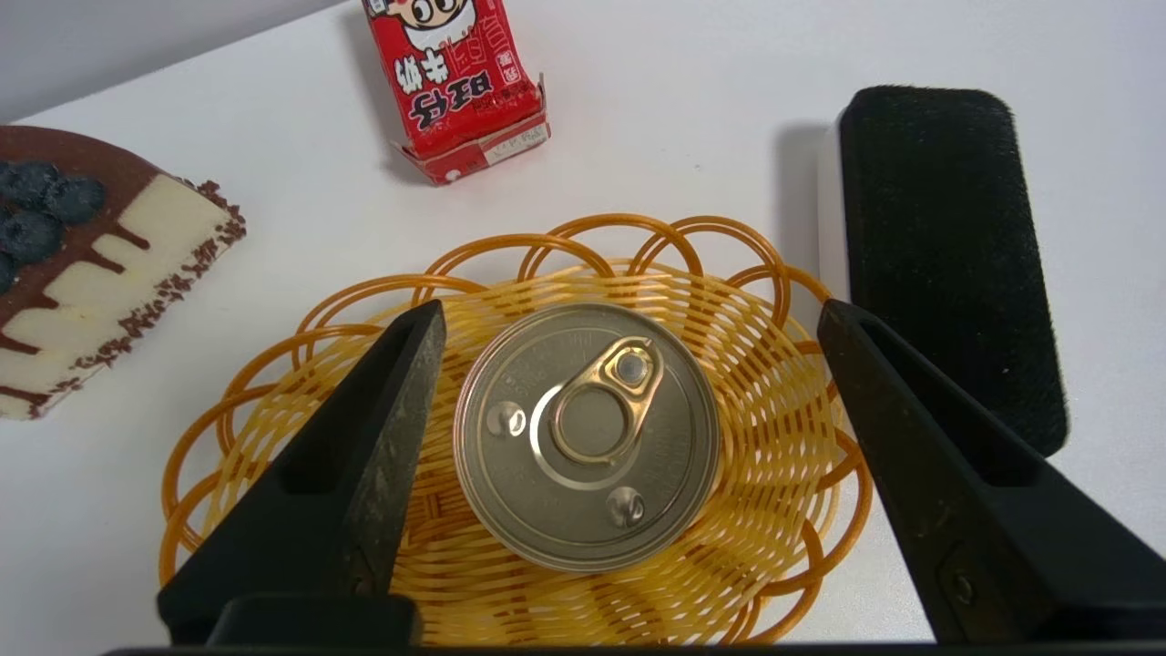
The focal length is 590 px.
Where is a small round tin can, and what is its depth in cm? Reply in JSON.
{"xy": [585, 420], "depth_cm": 15.1}
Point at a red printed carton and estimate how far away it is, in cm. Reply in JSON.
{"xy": [471, 103], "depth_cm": 21.0}
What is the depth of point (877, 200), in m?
0.192
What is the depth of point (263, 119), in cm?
24.6
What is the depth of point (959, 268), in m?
0.186
